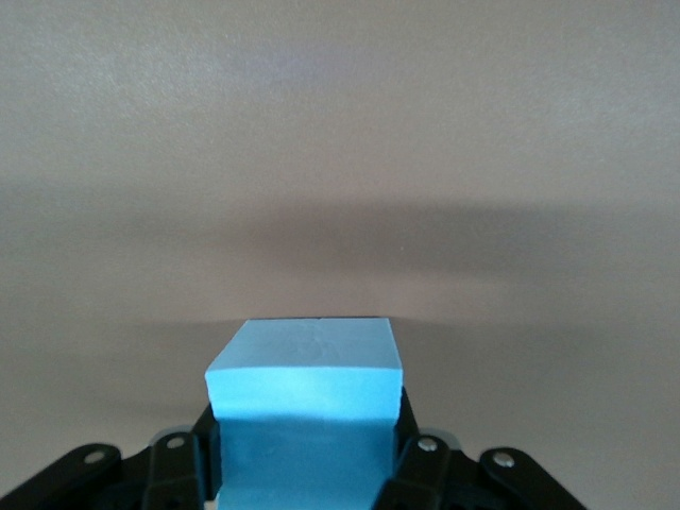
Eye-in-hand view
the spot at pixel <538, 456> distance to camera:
0.201 m
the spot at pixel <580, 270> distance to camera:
0.179 m
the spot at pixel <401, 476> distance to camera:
0.098 m
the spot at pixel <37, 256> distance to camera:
0.166 m
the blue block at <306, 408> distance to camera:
0.126 m
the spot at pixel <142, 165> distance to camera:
0.159 m
